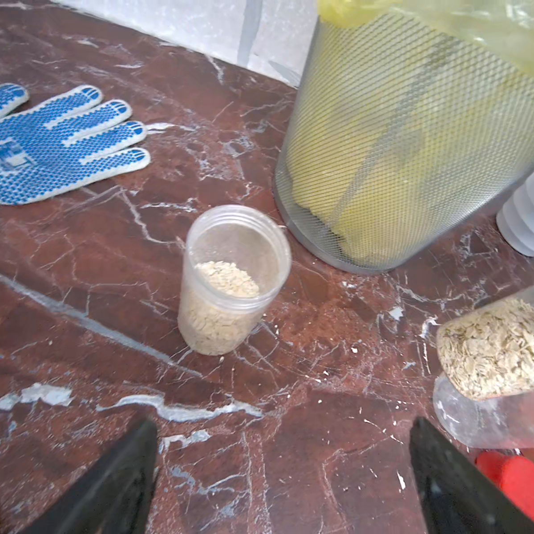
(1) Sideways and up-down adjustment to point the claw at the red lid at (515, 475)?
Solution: Go 8.4 in to the right and 7.9 in down.
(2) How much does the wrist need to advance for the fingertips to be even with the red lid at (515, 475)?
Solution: The red lid at (515, 475) is 4.0 in ahead.
